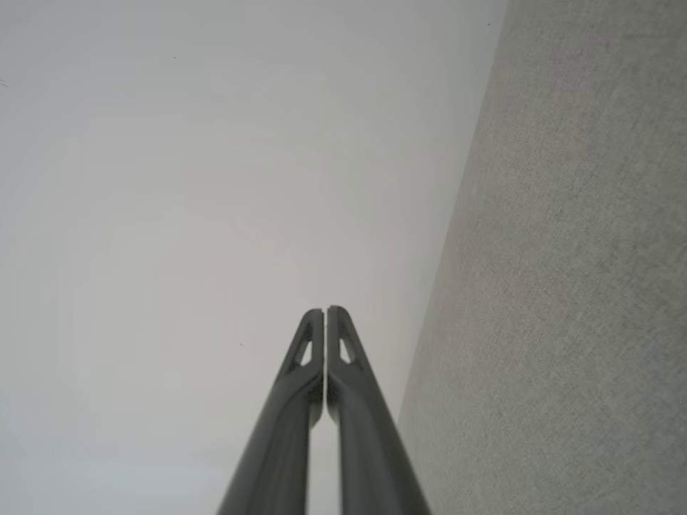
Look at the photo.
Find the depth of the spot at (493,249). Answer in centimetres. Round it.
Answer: The spot at (493,249) sits about 28 cm away.
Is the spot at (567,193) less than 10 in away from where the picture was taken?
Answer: Yes.
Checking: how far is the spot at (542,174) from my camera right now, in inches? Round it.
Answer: About 9 in from the camera.
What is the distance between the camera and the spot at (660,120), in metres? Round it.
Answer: The spot at (660,120) sits about 0.15 m away.
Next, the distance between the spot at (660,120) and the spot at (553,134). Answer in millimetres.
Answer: Approximately 72 mm.
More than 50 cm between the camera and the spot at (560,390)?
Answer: No.
